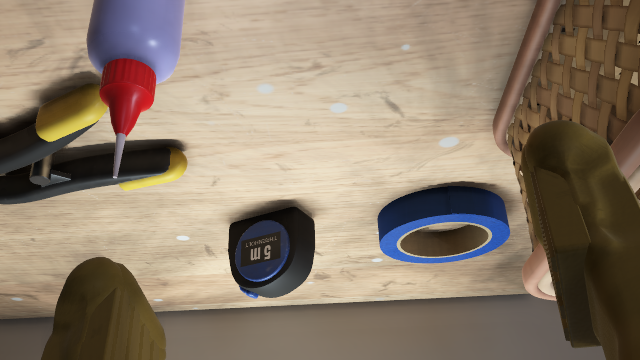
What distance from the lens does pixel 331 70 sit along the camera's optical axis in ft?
1.122

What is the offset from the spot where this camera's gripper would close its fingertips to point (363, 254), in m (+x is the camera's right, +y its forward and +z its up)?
(0.042, 0.472, -0.062)

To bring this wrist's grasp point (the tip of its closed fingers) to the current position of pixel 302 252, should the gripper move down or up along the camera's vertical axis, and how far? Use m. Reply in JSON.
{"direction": "down", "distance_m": 0.045}

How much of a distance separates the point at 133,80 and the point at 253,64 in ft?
0.388

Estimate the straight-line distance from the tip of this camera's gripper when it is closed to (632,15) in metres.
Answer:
0.165

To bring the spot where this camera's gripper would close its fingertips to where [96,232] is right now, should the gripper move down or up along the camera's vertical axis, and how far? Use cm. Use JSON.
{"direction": "down", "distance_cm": 3.2}

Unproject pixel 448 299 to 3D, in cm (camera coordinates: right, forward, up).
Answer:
(16.5, 75.8, -15.4)

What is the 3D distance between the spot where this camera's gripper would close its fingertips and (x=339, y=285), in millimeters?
571

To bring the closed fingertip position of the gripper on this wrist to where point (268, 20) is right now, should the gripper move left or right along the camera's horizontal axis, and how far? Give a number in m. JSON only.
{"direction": "left", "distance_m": 0.029}

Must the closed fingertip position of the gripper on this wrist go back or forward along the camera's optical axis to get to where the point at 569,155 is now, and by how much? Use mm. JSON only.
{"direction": "back", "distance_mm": 23}

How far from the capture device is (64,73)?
336 mm

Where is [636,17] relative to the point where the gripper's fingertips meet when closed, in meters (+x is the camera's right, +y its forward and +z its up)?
(0.116, 0.086, 0.076)

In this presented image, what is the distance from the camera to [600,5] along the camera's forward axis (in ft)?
0.810

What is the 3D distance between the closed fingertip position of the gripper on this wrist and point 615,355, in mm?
65

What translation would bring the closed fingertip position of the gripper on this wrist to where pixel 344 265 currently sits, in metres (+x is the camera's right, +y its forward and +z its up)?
(0.024, 0.500, -0.077)

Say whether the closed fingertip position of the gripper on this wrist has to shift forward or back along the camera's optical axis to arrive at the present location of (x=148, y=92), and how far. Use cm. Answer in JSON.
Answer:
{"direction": "forward", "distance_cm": 9.4}

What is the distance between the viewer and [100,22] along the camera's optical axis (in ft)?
0.750

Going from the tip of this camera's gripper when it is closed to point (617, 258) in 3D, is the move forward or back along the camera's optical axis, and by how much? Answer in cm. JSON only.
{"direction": "back", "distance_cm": 4.7}

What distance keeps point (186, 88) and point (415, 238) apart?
28.4 cm

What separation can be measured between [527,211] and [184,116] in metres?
0.223
